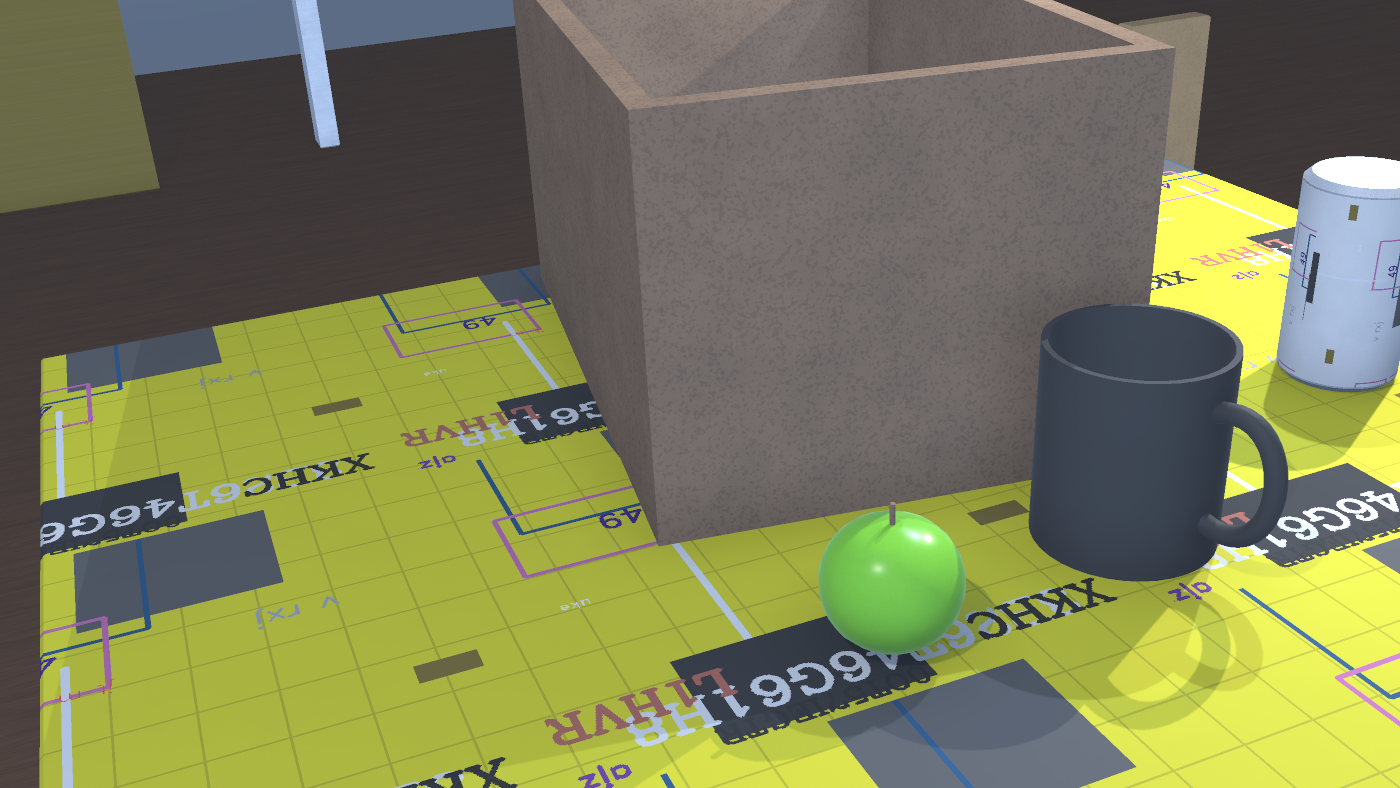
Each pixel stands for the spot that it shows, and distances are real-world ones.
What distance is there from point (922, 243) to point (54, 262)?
302.6 cm

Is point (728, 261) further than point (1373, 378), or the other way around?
point (1373, 378)

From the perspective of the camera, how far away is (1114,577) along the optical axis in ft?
2.161

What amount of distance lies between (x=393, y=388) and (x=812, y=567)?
12.86 inches

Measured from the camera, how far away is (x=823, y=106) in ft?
2.056

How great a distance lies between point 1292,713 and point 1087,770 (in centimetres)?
9.4

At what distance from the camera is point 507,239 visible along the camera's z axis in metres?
3.235

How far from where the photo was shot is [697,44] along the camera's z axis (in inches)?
38.44

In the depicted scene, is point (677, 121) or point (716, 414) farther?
point (716, 414)

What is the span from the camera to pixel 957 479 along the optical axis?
73.2 cm

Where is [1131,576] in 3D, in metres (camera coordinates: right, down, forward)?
(0.200, 0.084, 0.656)

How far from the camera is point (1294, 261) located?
31.96 inches

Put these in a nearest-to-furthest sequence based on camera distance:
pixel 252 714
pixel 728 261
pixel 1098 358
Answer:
pixel 252 714 → pixel 728 261 → pixel 1098 358

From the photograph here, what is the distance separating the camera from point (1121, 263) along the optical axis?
70.1cm

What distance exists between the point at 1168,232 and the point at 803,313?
1.637 ft

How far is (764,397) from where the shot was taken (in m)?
0.682

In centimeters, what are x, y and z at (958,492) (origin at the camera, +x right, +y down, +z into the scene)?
(13.4, 5.1, 73.6)
